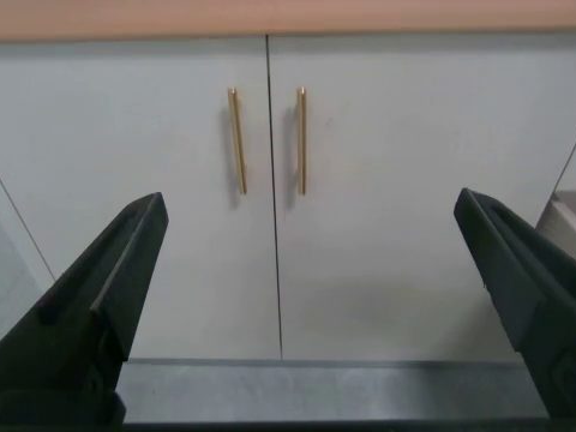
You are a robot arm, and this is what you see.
The camera sees the surface at column 408, row 214 at a depth of 567 mm.
The surface at column 223, row 375 is more remote from the camera than the surface at column 111, row 210 by 319 mm.
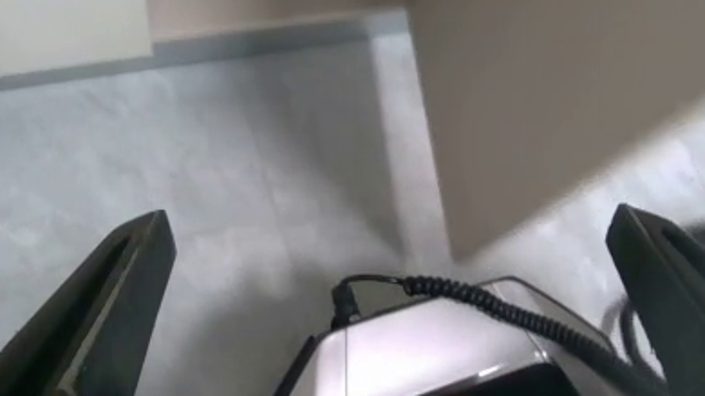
The camera sees the surface at column 217, row 230 at a depth of 808 mm.
The surface at column 105, row 105 is more remote from the camera than the surface at column 375, row 333 by 267 mm.
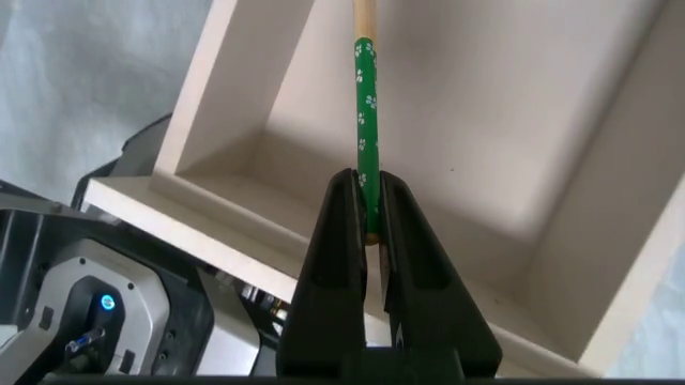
The camera sees the surface at column 576, row 101 at a depth of 351 mm.
The surface at column 170, row 70 is more remote from the camera than the surface at column 605, row 107 by 468 mm.
